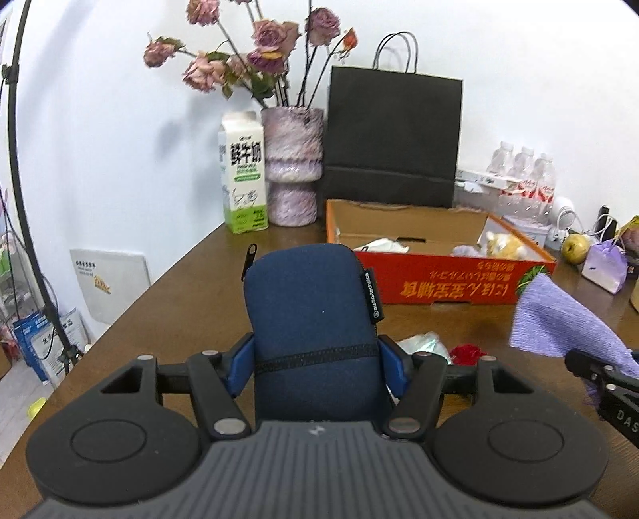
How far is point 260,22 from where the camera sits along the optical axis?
0.35m

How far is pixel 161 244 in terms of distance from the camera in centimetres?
80.7

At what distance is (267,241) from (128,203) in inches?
21.80

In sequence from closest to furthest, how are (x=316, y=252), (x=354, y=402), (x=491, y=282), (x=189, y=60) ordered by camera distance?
(x=354, y=402)
(x=316, y=252)
(x=491, y=282)
(x=189, y=60)

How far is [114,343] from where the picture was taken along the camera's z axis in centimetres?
27.0

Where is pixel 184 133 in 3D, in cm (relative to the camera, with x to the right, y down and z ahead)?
(-34.0, -34.1, 65.6)

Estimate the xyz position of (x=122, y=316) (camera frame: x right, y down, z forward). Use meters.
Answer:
(-0.245, 0.063, 0.313)

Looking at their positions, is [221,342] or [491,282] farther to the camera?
[491,282]

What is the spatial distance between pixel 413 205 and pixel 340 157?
16.9 cm

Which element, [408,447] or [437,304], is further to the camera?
[437,304]

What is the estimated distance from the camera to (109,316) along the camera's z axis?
98.0 cm

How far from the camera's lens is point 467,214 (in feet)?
1.73

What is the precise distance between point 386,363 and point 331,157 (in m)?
0.48

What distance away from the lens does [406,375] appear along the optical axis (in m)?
0.10

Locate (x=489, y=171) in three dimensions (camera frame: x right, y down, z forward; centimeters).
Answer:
(40.2, -22.3, 58.9)

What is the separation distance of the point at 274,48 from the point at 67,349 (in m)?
0.83

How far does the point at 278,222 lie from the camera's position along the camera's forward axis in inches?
23.94

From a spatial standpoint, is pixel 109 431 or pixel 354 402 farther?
pixel 354 402

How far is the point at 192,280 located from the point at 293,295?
302 millimetres

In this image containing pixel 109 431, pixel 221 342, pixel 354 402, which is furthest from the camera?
pixel 221 342

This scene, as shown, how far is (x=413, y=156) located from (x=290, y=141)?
231mm

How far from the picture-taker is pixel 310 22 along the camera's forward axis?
0.36 metres

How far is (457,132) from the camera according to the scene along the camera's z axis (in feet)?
1.55
